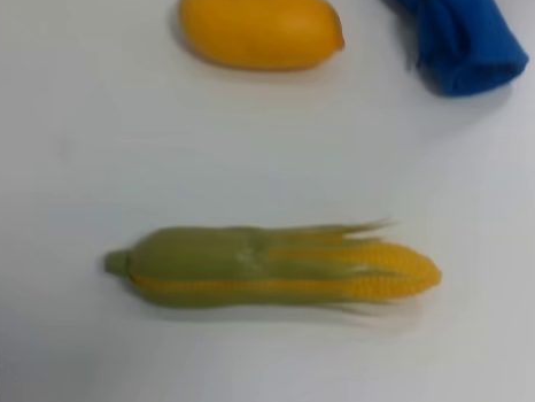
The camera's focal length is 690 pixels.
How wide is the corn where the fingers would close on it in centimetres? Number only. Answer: 4.5
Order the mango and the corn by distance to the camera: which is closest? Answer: corn
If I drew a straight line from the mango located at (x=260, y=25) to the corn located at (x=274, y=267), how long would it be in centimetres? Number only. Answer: 17.1
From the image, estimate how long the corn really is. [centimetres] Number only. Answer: 20.0
